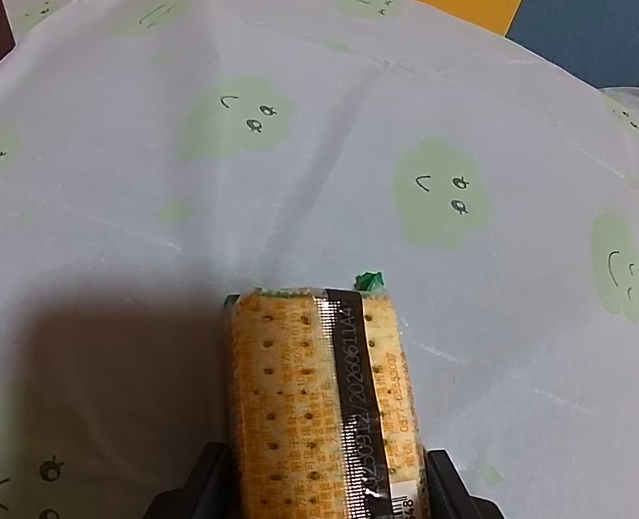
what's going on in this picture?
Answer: a pack of crackers in clear wrapping sits between two black gripper fingers, over a pale cloth printed with green blobs with little faces.
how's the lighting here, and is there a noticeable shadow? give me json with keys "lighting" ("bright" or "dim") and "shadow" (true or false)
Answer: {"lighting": "dim", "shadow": true}
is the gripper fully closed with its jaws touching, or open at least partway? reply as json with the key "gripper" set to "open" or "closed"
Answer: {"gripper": "open"}
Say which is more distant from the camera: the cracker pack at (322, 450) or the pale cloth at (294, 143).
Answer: The pale cloth.
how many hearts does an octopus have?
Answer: three hearts
